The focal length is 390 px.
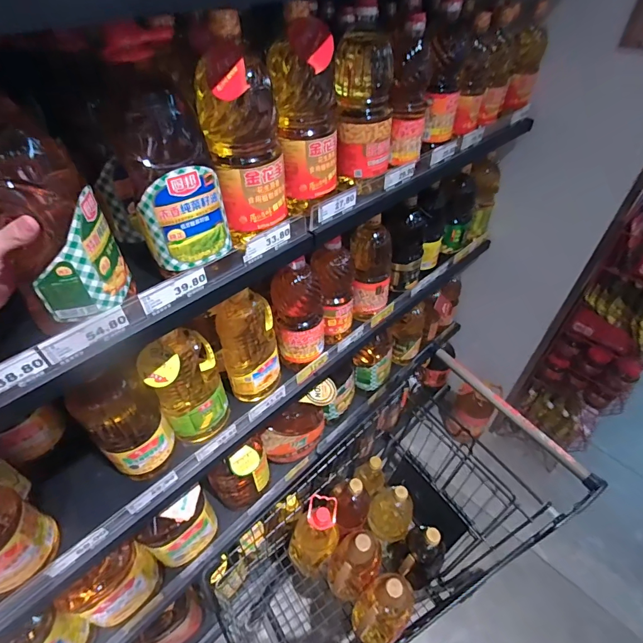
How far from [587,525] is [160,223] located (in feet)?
5.618

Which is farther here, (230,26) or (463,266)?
(463,266)

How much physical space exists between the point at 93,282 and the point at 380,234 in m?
0.599

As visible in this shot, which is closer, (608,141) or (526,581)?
(608,141)

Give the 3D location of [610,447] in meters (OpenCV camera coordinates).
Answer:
(1.164, 0.505, 1.562)

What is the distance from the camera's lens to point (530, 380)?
1.444 metres

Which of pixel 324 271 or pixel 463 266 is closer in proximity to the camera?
pixel 324 271

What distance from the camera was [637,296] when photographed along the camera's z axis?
3.618 ft

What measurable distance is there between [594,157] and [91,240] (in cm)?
118.3

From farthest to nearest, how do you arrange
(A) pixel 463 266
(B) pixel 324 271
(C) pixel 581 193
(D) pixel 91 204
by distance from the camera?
(A) pixel 463 266 → (C) pixel 581 193 → (B) pixel 324 271 → (D) pixel 91 204

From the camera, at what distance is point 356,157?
0.664 metres

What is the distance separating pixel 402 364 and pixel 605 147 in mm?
820

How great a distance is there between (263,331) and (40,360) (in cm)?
37.5

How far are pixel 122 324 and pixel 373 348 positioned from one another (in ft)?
2.702

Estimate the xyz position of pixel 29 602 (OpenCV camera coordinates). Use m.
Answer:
(-0.425, 0.409, 0.565)

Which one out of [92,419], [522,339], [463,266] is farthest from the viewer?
[522,339]

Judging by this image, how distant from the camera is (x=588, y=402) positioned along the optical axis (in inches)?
51.75

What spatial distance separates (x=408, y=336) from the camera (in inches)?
51.21

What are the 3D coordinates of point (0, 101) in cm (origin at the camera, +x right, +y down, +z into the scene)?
(-27.9, -19.1, 33.8)

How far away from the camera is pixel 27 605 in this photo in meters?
0.561

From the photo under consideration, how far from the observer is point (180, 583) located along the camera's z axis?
3.001 ft

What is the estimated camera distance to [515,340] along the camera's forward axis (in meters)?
1.441

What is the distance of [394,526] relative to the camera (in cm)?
97.1
